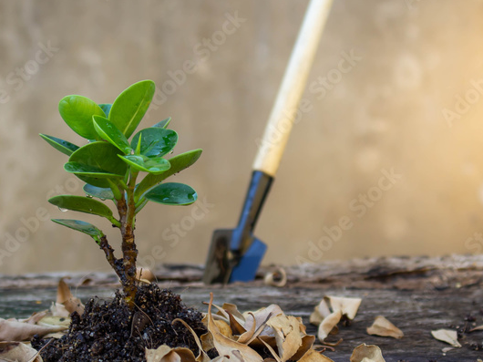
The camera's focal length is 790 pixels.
(1) What would a ruler say the young seedling located at x=120, y=171 is, lengthwise?
Solution: 0.088 m
(2) Give me the depth of the young seedling located at x=120, y=171.
Solution: 0.323 m
